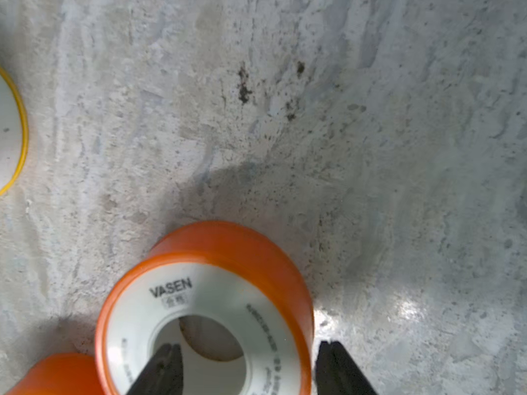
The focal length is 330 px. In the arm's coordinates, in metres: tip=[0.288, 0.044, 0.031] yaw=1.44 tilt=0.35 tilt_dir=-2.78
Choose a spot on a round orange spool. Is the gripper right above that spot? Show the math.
Round orange spool: at (217, 272)
Spot straight below the gripper: (244, 359)
Gap right in the image ~ -0.007 m
Gap up in the image ~ 0.024 m
Image right, in the arm's axes = (cos(yaw), sin(yaw)) = (cos(1.44), sin(1.44)) = (0.130, 0.991)
Image up, in the arm's axes = (-sin(yaw), cos(yaw)) = (-0.991, 0.130)
Move = gap right * image right + gap up * image up = -0.007 * (0.130, 0.991) + 0.024 * (-0.991, 0.130) = (-0.025, -0.004) m
Goal = tip + move = (0.288, 0.044) + (-0.025, -0.004) = (0.263, 0.040) m
Length of the move = sqrt((-0.025)**2 + (-0.004)**2) = 0.025 m
Lined up (within 0.02 m)? 0.025 >= 0.02, so no
